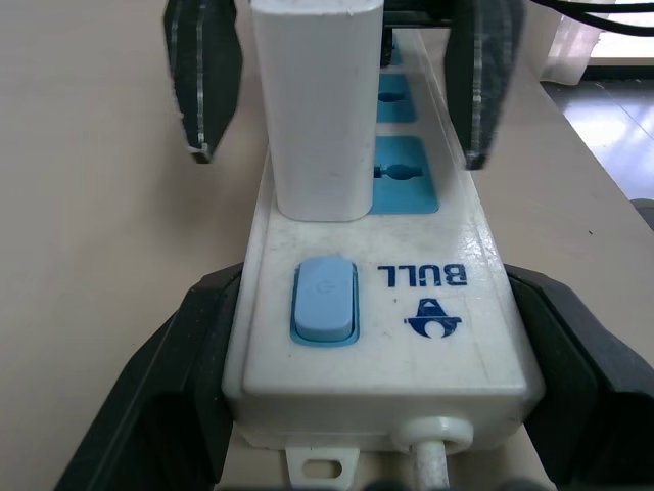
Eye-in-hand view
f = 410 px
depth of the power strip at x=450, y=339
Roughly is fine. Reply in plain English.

Somewhere near 8 cm.

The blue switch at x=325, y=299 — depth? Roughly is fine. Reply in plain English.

Looks like 8 cm.

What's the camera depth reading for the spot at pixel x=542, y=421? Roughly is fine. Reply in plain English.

7 cm from the camera.

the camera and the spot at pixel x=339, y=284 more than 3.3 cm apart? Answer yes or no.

Yes

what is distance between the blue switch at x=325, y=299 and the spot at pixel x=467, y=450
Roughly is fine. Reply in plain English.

They're about 5 cm apart.

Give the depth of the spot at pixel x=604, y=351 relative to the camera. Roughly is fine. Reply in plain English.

Approximately 6 cm.

